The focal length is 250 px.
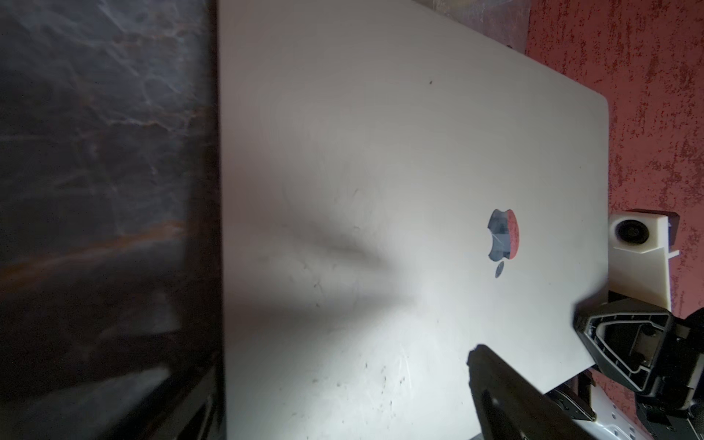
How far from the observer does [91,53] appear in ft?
0.22

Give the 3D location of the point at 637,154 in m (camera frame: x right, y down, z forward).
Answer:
(0.618, -0.128, 0.528)

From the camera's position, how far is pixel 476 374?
0.09m

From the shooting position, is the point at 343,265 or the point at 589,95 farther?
the point at 589,95

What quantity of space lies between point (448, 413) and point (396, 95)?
15.7 cm

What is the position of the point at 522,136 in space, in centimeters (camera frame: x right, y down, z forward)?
(11.0, -4.9, 15.7)

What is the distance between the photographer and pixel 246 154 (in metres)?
0.09

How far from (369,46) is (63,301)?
0.424 feet

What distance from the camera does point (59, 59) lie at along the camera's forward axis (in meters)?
0.06

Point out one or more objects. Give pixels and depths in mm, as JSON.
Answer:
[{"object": "silver lid", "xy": [381, 172], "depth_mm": 111}]

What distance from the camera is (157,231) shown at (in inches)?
3.19

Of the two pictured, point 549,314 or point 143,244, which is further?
point 549,314

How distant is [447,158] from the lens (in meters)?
0.13

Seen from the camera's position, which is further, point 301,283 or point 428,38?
point 428,38

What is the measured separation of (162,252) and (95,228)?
18 millimetres

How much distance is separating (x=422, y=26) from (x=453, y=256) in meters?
0.11

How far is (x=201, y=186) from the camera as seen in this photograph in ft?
0.29

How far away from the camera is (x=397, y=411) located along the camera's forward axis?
12.1cm
